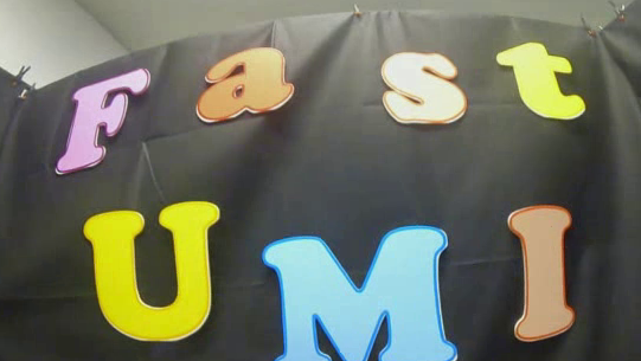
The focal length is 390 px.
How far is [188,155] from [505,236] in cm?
71.3

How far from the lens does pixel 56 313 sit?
27.43 inches

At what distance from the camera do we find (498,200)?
72.5 centimetres

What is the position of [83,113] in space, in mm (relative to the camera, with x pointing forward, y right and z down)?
(896, -650, -259)

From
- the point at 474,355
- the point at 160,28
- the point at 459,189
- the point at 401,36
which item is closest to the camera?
the point at 474,355

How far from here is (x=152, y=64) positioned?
3.186 feet

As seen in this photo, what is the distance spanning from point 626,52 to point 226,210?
1.163 meters

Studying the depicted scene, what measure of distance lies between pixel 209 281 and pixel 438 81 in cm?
72.6

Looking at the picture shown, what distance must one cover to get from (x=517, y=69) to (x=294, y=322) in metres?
0.876

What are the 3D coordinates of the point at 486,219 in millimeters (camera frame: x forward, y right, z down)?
(713, 333, 78)

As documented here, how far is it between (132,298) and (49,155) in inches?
20.23

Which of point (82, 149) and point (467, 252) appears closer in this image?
point (467, 252)

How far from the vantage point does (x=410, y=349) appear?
63.0 centimetres

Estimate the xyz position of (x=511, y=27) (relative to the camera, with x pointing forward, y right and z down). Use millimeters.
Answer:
(948, 525, -557)

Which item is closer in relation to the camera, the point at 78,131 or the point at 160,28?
the point at 78,131

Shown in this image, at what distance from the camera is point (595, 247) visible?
26.07 inches

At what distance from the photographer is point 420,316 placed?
653 mm

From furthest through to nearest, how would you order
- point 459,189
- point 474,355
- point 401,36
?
point 401,36 → point 459,189 → point 474,355

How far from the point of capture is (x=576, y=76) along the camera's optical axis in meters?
0.839

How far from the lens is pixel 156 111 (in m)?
0.908

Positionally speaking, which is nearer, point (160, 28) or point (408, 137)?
point (408, 137)

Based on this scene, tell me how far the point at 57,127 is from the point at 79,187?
24.7cm

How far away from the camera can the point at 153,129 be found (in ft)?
2.905
